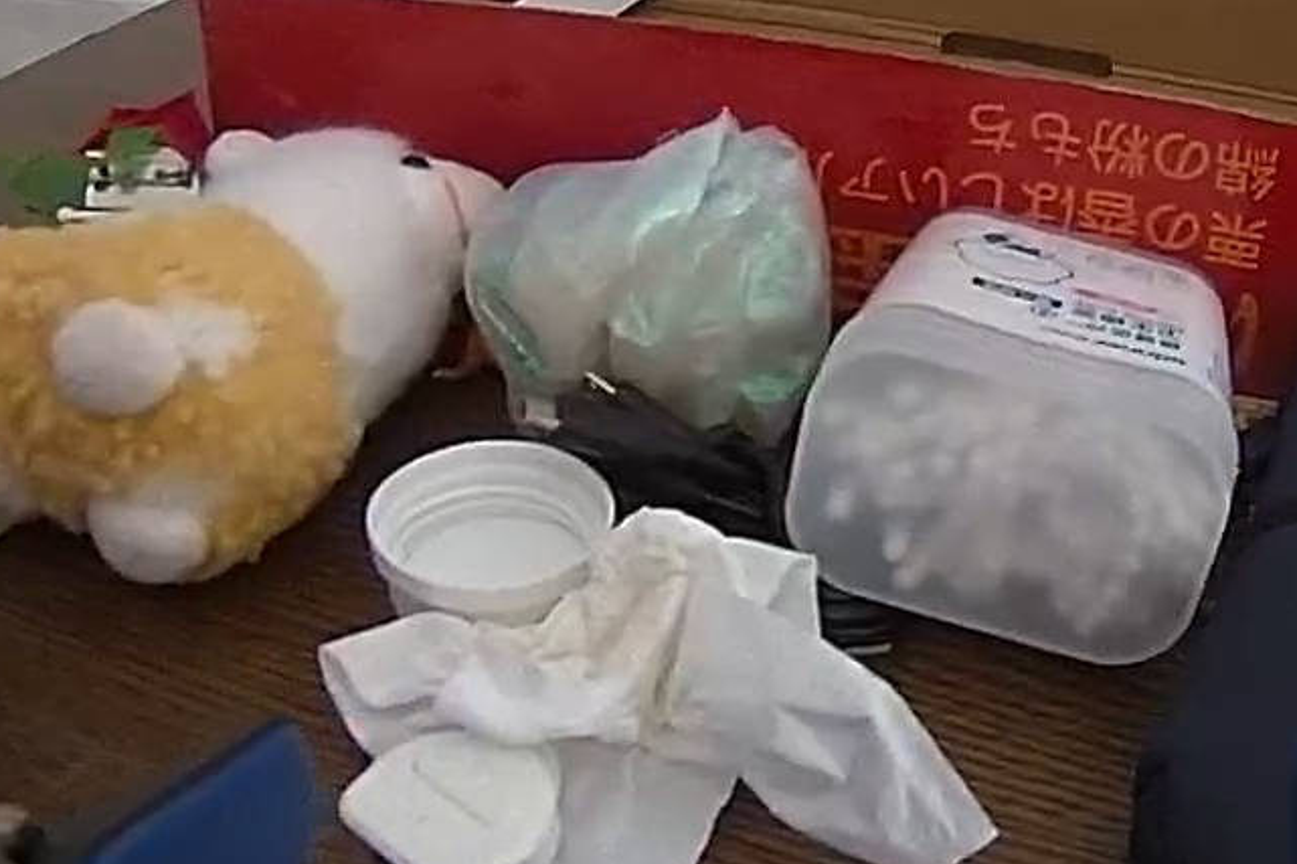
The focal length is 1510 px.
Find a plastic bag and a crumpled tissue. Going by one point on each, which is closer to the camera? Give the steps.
Plastic bag: at (662, 272), depth ~ 25.5 cm
Crumpled tissue: at (682, 697), depth ~ 20.1 cm
Comparison: 20.1 < 25.5
Closer to the camera: crumpled tissue
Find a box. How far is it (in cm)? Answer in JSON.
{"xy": [1006, 150], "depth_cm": 28.2}
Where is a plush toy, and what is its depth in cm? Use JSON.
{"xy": [136, 353], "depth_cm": 21.6}
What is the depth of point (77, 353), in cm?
21.6
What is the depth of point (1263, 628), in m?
0.202
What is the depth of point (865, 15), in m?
0.509
